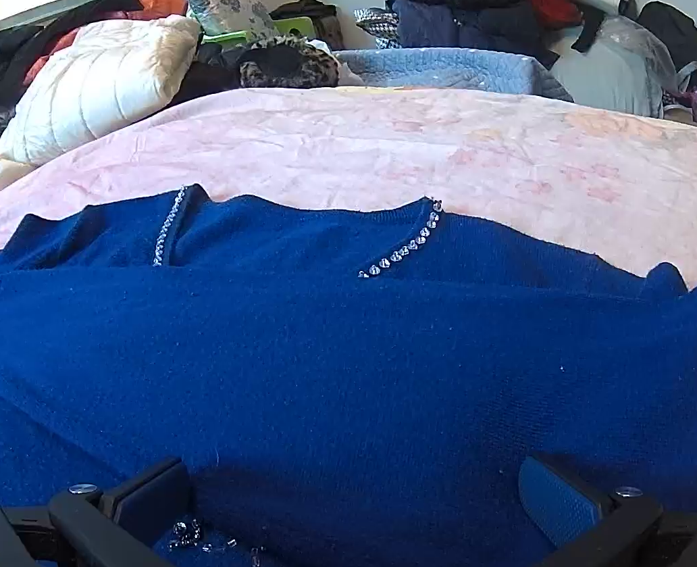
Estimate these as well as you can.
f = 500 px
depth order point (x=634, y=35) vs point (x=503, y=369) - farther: Point (x=634, y=35)
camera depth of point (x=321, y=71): 68 cm
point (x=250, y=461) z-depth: 15 cm
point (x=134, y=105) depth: 61 cm
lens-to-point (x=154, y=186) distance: 39 cm
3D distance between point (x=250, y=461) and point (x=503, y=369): 9 cm
